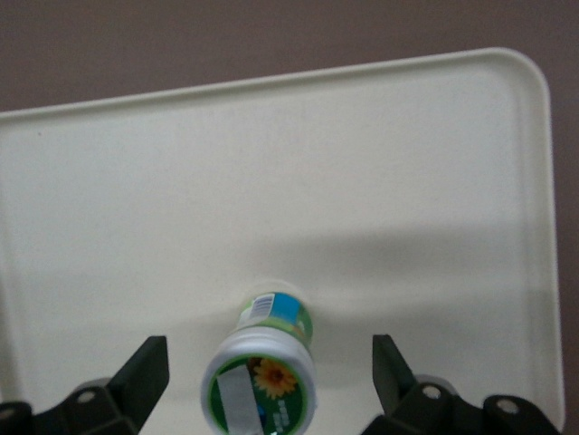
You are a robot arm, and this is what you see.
* **the tray at 386,188 offset from gripper (L/R):** right by 7.1 centimeters
* **measured depth of the tray at 386,188:** 23.3 centimeters
* **Camera frame vertical offset sign from the gripper axis for the tray at 386,188:** up
